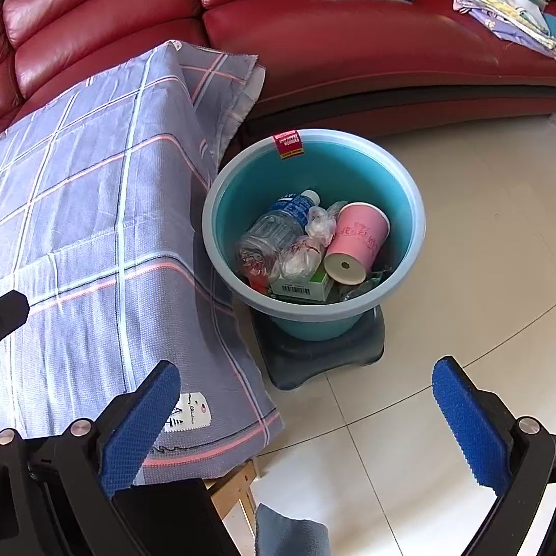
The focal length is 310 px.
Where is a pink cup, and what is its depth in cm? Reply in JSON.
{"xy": [362, 227], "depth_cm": 35.3}
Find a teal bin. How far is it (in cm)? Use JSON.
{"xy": [342, 165], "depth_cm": 38.0}
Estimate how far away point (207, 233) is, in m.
0.30
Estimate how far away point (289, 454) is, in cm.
58.2
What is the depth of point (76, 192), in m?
0.27
